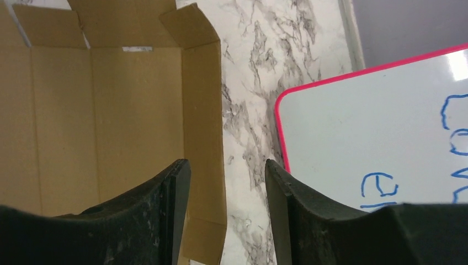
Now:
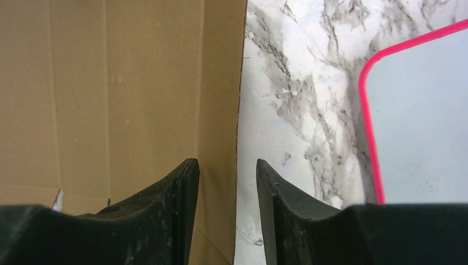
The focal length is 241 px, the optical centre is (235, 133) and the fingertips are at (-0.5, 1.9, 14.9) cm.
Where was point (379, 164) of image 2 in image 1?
[288, 160]
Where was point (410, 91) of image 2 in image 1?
[303, 114]
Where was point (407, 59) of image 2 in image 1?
[304, 96]
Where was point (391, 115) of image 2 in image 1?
[294, 128]
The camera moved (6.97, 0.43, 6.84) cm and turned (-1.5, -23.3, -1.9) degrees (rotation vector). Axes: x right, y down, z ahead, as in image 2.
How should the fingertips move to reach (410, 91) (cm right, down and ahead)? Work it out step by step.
Same point in image 1: (303, 114)
Lens distortion: small, but the point shifts too little to triangulate reliably
Estimated depth: about 17.0 cm
Right of the camera: about 12.6 cm
Down from the camera: about -3.1 cm
From the fingertips = (right, down, depth) - fingertips = (12.6, -3.1, 17.0) - (-0.5, 1.9, 14.9) = (13.1, -5.0, 2.1) cm
Would closing now pinch that exact spot? no
